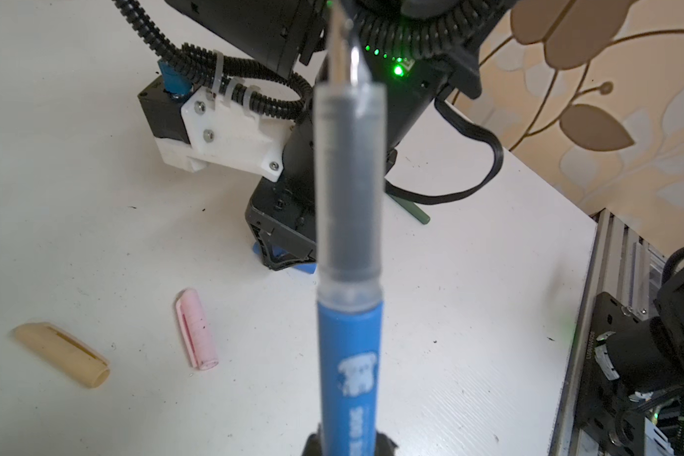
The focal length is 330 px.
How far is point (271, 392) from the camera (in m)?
0.245
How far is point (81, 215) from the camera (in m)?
0.262
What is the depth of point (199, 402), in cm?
22.6
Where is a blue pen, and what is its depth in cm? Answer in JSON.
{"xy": [341, 373], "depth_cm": 5.8}
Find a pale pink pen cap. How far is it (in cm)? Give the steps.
Position in the image: (199, 344)
Opposite edges: (183, 291), (207, 369)
Span in the image = √((207 − 183)² + (369 − 291)²) = 82 px
Real span ≈ 5.8 cm
Depth = focal length × real span / span in the image = 330 × 5.8 / 82 = 23.3 cm
